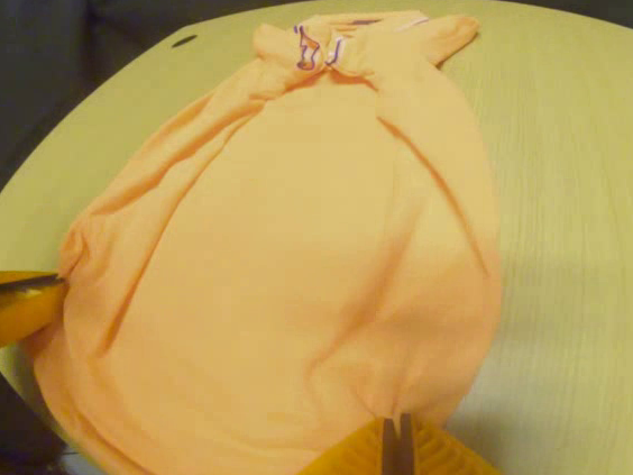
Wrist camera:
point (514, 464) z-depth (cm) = 10.3
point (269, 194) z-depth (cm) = 22.7
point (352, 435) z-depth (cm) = 11.5
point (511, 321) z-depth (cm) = 14.1
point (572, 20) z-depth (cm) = 34.9
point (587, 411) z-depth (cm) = 10.5
